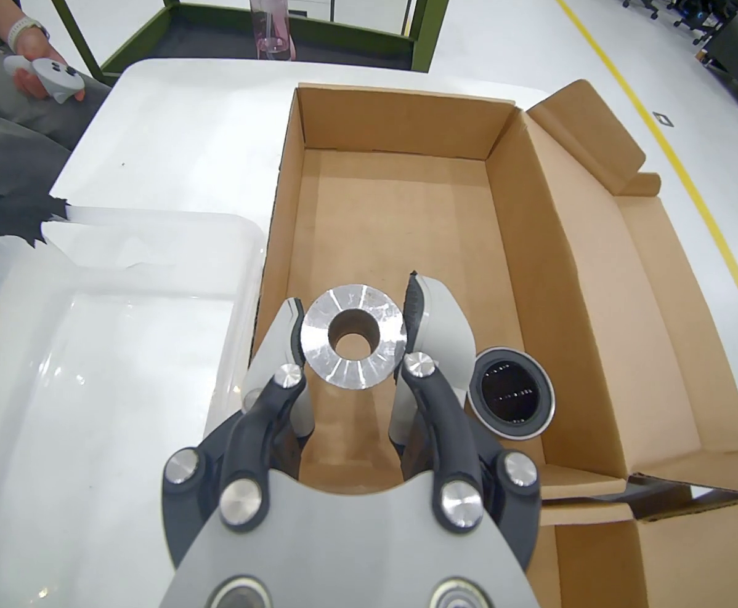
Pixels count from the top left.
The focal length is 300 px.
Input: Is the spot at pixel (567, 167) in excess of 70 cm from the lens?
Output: no
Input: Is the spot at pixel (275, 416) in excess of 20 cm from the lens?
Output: no
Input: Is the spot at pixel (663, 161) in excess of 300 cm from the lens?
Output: no
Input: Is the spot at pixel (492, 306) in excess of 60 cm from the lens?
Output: no
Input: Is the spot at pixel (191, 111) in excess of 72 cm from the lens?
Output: no
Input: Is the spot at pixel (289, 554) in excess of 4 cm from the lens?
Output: yes
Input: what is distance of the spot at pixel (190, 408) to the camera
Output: approximately 21.3 cm
